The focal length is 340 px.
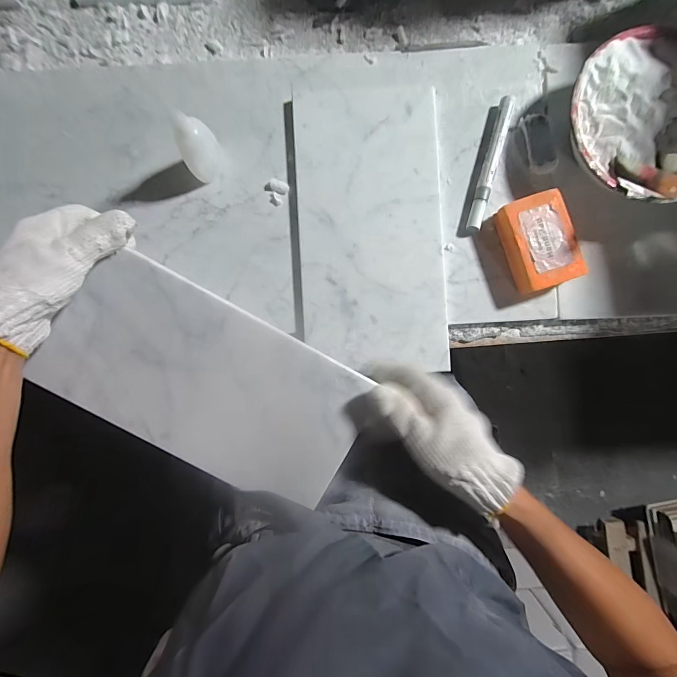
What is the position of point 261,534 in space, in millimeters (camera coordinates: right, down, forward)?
(-70, 178, 307)

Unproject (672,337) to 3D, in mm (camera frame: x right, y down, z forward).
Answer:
(1138, -4, 1151)

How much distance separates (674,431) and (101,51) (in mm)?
1784

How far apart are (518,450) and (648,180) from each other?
1113mm

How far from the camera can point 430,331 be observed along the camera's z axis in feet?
1.165

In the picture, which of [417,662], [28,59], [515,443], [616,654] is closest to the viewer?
[417,662]

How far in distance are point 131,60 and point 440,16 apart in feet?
1.167

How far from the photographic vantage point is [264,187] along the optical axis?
36.9 centimetres

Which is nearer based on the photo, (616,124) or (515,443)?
(616,124)

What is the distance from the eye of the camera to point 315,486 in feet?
1.056

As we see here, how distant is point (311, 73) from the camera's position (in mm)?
373

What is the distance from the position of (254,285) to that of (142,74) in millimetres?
271

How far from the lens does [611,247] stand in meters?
0.365

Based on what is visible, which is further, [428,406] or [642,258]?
[642,258]

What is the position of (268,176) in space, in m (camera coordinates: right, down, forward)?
(-0.077, -0.177, 0.371)

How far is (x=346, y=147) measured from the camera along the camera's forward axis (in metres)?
0.361

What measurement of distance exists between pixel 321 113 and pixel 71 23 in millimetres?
311

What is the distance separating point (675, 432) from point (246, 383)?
5.143 feet

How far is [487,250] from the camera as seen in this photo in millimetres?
369

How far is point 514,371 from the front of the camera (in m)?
1.237

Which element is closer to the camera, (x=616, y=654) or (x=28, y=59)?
(x=616, y=654)

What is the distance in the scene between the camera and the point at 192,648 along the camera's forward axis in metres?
0.184

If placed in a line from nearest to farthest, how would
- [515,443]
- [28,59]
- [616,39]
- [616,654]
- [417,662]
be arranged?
1. [417,662]
2. [616,654]
3. [616,39]
4. [28,59]
5. [515,443]
